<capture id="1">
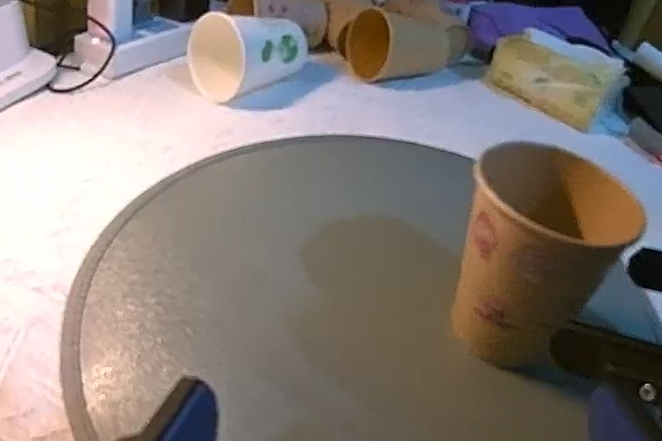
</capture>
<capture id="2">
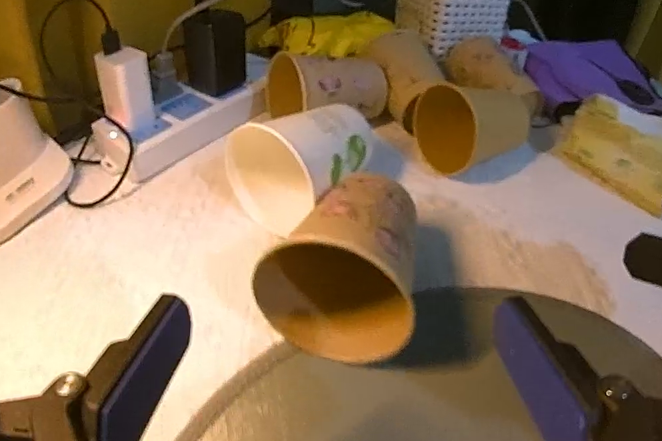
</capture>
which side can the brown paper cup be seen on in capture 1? right
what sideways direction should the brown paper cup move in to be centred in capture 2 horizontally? left
